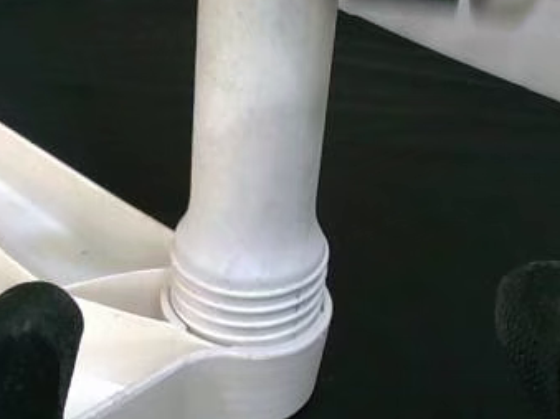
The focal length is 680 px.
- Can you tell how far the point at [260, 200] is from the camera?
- Estimated at 20.5 cm.
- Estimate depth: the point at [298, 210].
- 21.2 cm.
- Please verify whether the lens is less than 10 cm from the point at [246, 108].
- Nope
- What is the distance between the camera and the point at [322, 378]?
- That's 26.3 cm.
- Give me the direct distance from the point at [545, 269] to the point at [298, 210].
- roughly 11.9 cm
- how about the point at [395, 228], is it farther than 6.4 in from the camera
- Yep
